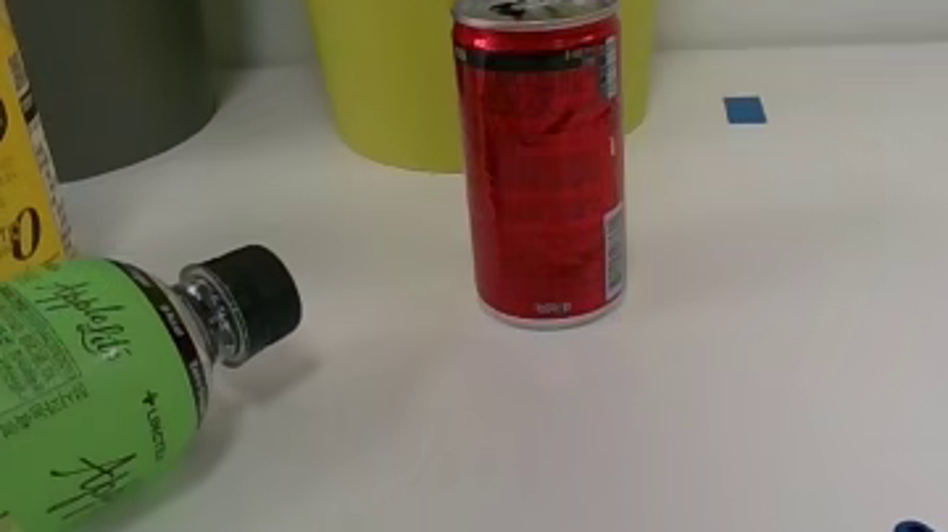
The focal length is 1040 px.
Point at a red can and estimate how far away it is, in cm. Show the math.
Position in the image: (541, 148)
Opposite edges: (465, 154), (623, 150)
Span in pixels = √((623 - 465)² + (154 - 150)²) = 158 px
Physical span ≈ 5.0 cm
Distance = focal length × physical span / span in pixels = 1040 × 5.0 / 158 = 32.9 cm
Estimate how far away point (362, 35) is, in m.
0.446
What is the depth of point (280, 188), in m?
0.459
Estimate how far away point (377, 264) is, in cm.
39.3
